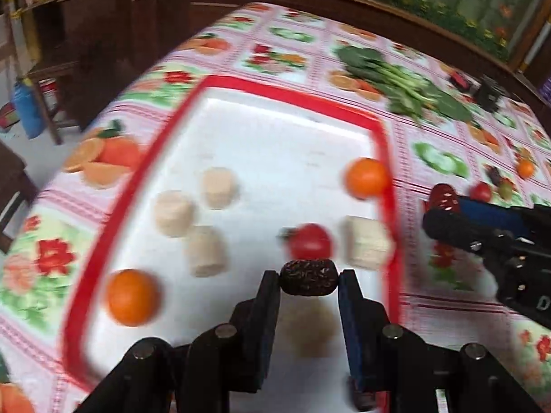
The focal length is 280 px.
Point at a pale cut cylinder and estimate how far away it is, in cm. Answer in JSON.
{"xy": [204, 246], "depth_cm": 16.3}
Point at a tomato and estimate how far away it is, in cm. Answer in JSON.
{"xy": [307, 242], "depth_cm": 17.9}
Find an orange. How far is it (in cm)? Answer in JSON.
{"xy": [131, 291], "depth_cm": 12.9}
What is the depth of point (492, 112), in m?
0.48
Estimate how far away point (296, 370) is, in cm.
15.4
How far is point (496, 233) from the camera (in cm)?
10.9
